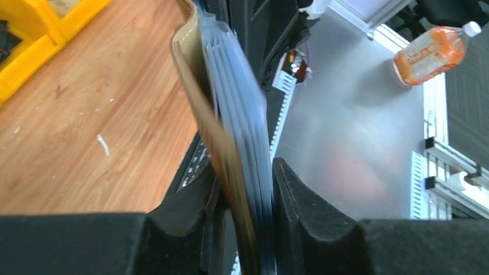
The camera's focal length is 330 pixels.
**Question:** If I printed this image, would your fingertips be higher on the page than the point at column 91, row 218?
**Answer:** Yes.

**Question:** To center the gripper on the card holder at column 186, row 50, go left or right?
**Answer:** Left.

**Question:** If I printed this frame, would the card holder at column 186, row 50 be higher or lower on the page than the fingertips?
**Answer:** Higher.

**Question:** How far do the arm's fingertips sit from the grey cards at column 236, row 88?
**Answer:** 61 millimeters.

